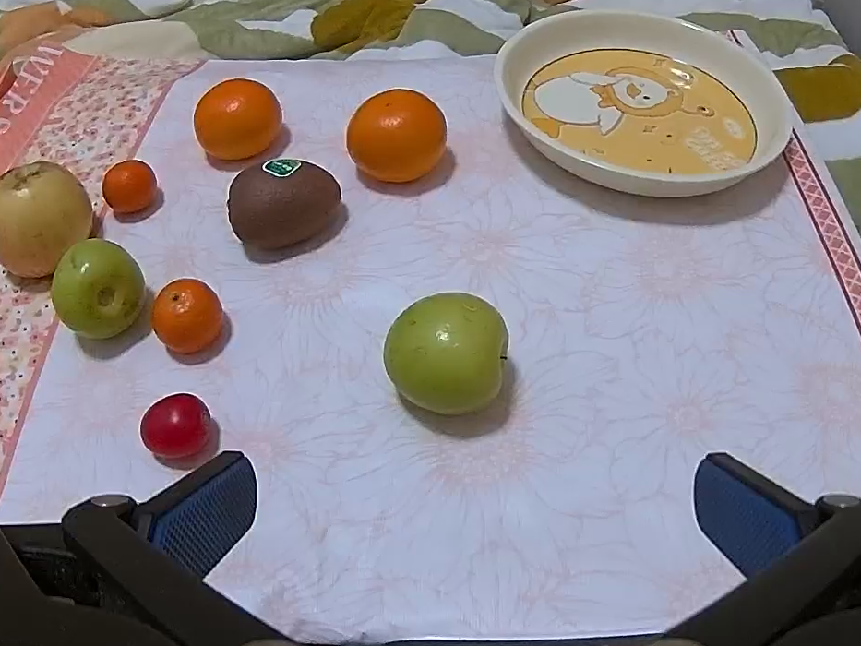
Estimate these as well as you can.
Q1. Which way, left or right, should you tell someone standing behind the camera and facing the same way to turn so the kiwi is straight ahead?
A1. left

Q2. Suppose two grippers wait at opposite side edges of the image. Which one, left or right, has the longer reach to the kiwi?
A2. right

